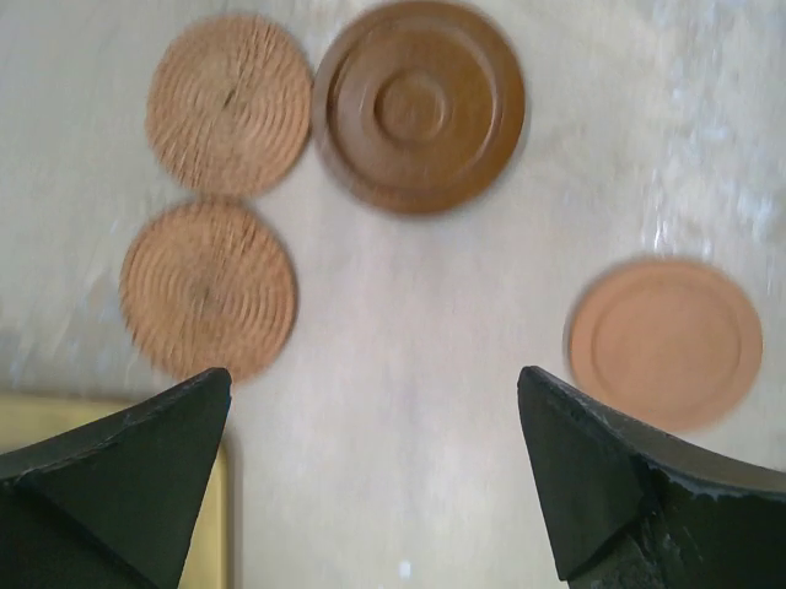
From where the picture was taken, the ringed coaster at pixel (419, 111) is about 0.245 metres away.
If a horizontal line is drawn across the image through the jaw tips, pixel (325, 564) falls below it.
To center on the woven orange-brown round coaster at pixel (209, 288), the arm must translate left.
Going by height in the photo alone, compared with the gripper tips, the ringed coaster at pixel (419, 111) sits higher.
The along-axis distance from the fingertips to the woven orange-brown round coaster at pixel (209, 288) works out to 0.106 metres.
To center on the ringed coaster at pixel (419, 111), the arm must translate right.
